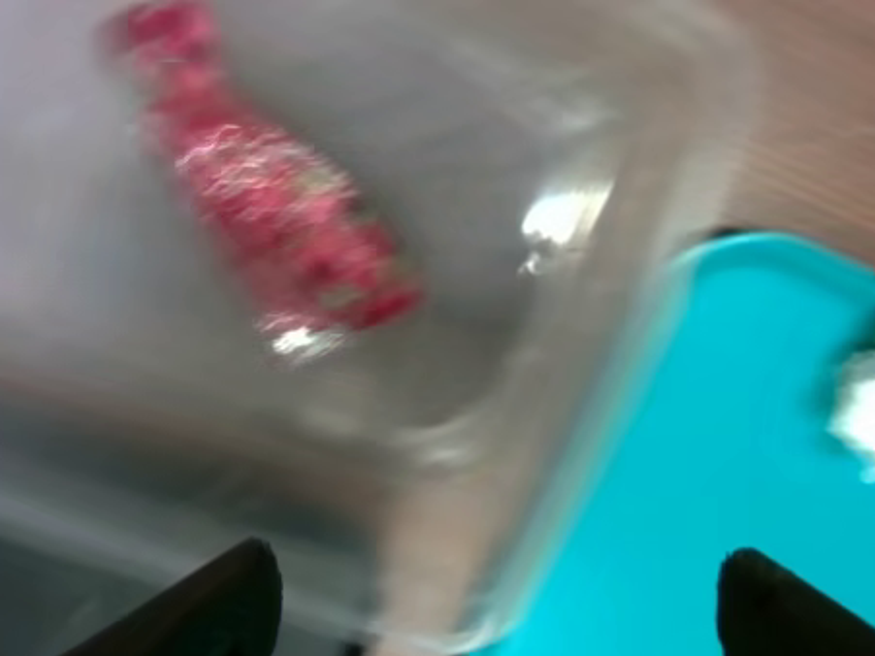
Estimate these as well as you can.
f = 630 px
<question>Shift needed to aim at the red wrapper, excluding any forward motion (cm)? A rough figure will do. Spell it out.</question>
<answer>seven centimetres to the left, zero centimetres up</answer>
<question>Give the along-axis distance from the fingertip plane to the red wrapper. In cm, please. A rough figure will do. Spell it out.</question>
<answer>fifteen centimetres</answer>
